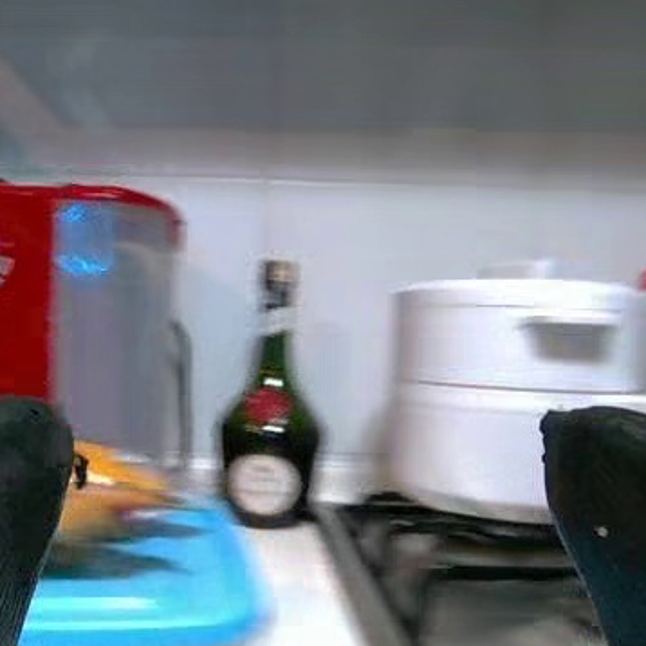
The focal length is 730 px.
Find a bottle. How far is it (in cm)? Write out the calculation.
Pixel: (271, 437)
Opposite edges: (270, 260), (270, 527)
Span in the image = 527 - 260 = 267 px
Physical span ≈ 23.7 cm
Distance = focal length · physical span / span in the image = 730 · 23.7 / 267 = 64.8 cm
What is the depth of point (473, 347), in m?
0.515
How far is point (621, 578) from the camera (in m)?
0.082
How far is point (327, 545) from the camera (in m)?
0.582
